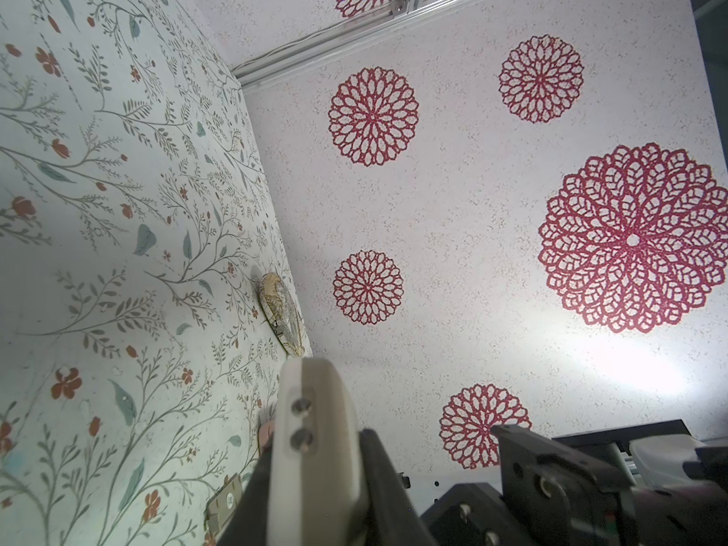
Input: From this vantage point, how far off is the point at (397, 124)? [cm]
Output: 72.0 centimetres
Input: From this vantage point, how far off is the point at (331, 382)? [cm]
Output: 8.3 centimetres
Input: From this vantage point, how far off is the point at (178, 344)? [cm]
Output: 24.7 centimetres
